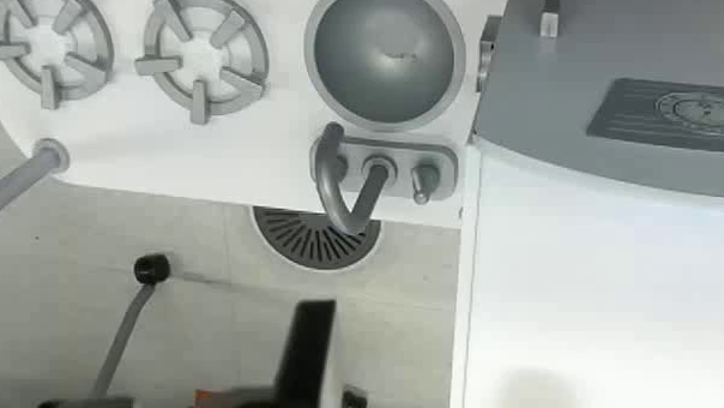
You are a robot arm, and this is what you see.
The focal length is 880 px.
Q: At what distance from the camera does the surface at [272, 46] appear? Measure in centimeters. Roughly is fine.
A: 91 cm
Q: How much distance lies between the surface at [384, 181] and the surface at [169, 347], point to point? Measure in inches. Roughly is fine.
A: 39 in
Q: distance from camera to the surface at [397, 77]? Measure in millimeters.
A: 924 mm
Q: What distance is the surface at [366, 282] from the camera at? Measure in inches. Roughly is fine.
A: 62 in
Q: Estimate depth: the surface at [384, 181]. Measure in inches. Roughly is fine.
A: 36 in
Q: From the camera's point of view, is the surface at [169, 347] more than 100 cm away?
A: yep
